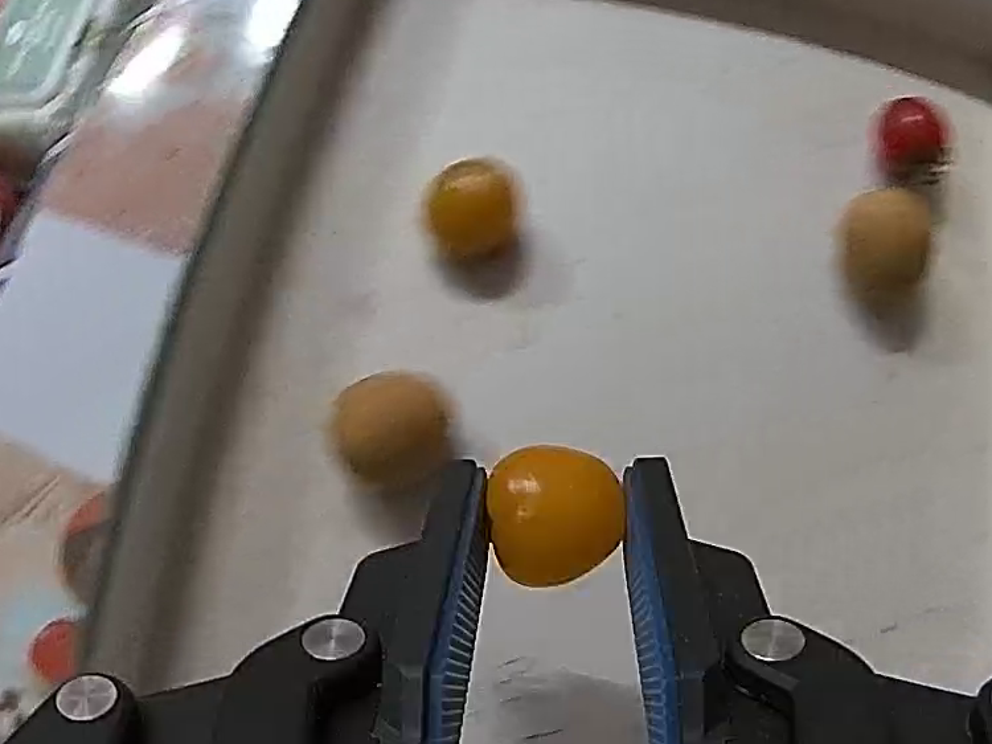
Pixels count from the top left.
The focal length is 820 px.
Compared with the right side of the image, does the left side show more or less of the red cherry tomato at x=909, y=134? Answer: Less.
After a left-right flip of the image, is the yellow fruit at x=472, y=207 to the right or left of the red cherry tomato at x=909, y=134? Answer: Right.
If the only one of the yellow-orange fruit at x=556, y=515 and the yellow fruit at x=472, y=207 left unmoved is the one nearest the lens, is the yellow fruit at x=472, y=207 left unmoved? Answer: No.
